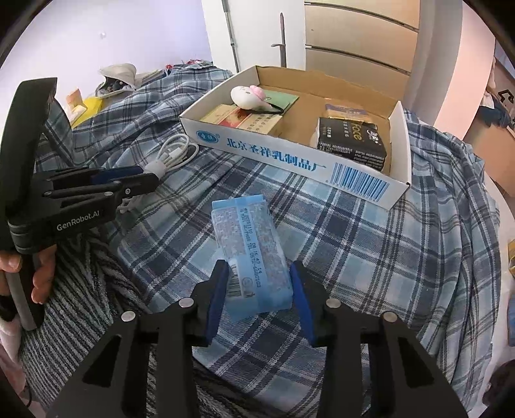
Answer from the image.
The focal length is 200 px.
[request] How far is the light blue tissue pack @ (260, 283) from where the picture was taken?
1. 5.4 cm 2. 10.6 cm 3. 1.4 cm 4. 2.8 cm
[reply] 2
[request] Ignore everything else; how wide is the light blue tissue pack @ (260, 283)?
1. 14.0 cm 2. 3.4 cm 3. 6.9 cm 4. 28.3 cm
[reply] 2
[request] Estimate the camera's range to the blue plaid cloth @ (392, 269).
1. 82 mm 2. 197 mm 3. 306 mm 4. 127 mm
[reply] 4
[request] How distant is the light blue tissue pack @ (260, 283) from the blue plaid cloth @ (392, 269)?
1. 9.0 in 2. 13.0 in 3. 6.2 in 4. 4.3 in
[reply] 4
